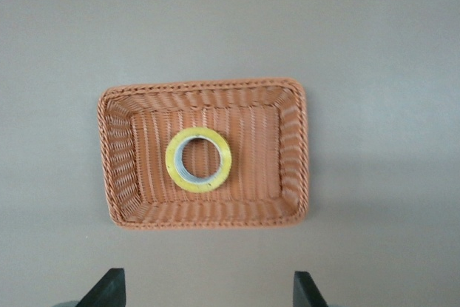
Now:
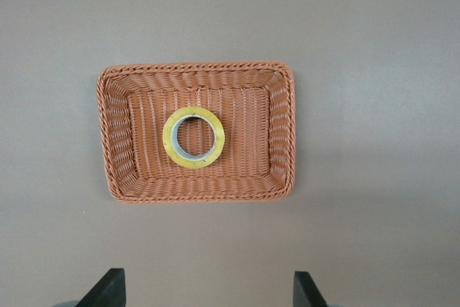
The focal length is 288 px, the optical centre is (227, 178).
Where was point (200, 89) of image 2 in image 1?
[205, 108]
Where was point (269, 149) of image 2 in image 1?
[280, 171]
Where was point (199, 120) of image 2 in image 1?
[205, 141]
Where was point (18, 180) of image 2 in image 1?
[20, 204]
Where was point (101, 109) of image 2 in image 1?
[102, 131]
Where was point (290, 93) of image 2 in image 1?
[301, 111]
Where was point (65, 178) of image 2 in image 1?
[67, 202]
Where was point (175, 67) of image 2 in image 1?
[178, 86]
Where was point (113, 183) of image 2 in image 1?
[114, 208]
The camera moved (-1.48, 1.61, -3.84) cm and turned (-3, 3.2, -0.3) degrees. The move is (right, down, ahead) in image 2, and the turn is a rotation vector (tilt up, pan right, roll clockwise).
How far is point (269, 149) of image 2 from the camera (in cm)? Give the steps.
In image 1: (280, 171)
Lens distortion: small
Without the rotation = (280, 171) rotated by (3, -3.2, 0.3) degrees = (264, 156)
Parallax in y = 156 - 149 = 7 px, too small to triangulate
Depth by eye ≈ 57.3 cm
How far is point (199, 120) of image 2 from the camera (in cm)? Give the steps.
In image 1: (205, 141)
Lens distortion: small
Without the rotation = (205, 141) rotated by (3, -3.2, 0.3) degrees = (189, 125)
Parallax in x = 189 - 199 = -10 px
Pixels from centre = 189 - 227 = -38 px
Depth = (focal length * move right - pixels from centre * move ahead) / parallax = (288 * (-1.48) - (-38) * (-3.84)) / (-10) = (-426.24 - 145.92) / (-10) = -572.16 / (-10) = 57.2 cm
